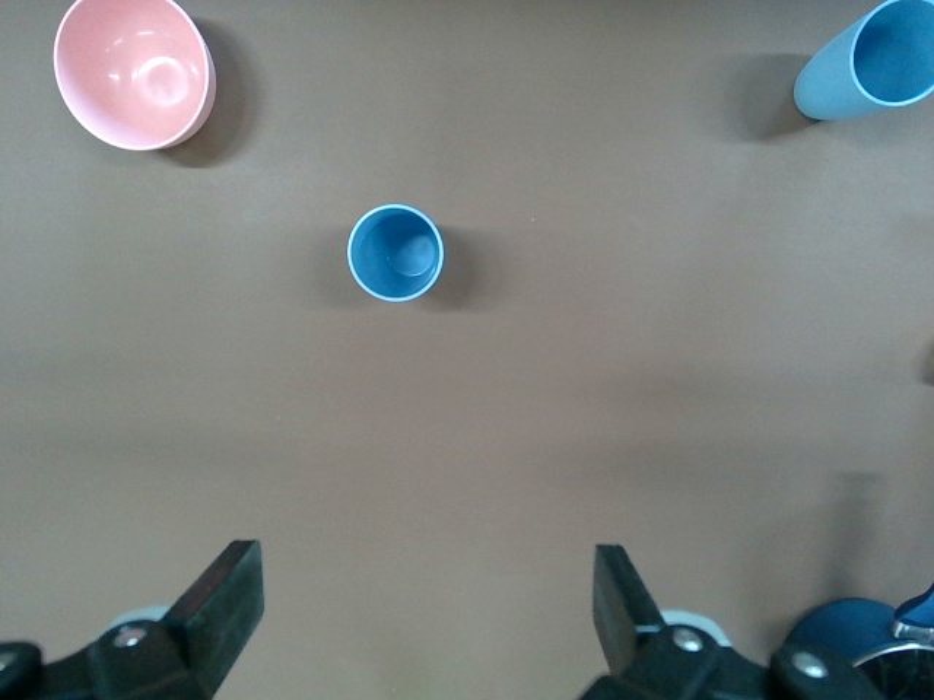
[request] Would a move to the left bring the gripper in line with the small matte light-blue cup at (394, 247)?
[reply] Yes.
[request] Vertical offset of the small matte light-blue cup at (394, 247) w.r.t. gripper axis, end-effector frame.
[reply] Up: 11.7 cm.
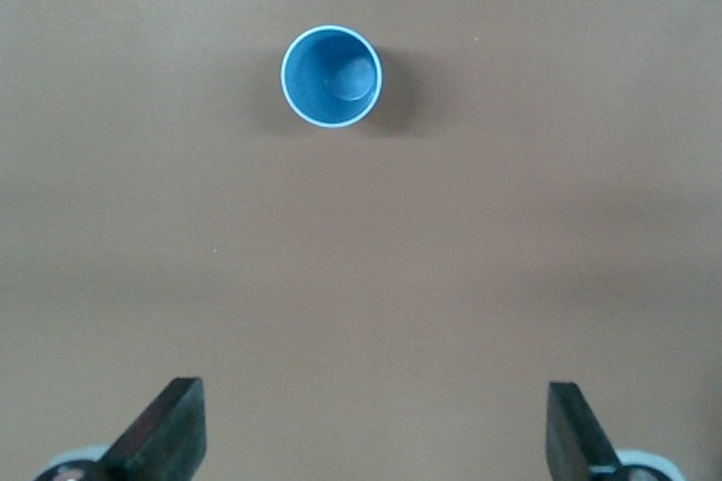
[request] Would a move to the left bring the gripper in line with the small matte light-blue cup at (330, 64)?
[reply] Yes.
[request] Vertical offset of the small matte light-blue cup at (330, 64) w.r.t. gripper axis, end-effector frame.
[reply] Up: 12.6 cm.
